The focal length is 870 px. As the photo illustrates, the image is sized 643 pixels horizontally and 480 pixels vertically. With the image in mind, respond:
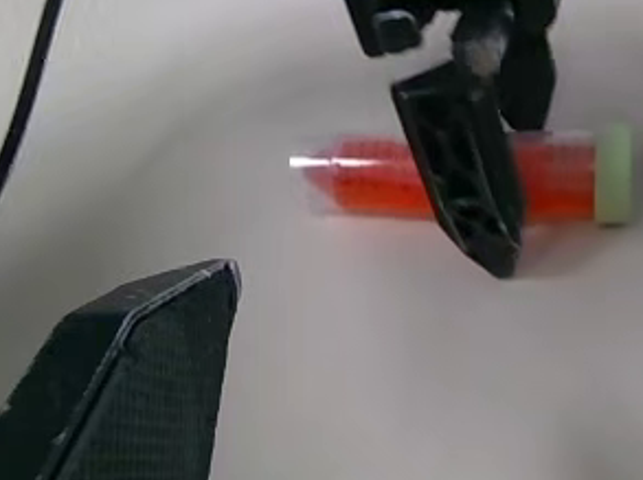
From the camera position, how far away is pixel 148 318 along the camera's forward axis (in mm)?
78

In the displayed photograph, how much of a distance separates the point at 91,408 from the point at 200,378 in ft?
0.07

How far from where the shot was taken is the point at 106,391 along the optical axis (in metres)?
0.07

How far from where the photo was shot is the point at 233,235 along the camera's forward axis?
0.30 meters

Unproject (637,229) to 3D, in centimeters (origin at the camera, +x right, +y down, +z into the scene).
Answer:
(10.2, -0.4, 27.1)

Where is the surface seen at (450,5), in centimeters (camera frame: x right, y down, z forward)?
(3.8, -6.9, 25.3)

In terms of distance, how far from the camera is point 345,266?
27.8 cm

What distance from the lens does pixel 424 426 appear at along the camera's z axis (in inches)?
8.76

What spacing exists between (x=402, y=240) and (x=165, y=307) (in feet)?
0.67

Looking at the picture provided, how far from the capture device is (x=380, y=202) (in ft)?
0.94

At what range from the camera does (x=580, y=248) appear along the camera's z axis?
26.7 cm

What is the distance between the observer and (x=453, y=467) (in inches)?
8.28

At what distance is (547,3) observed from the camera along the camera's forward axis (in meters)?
0.24

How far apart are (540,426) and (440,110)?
8.6 centimetres

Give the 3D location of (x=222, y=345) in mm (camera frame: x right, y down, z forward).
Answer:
(-11, 12, 99)
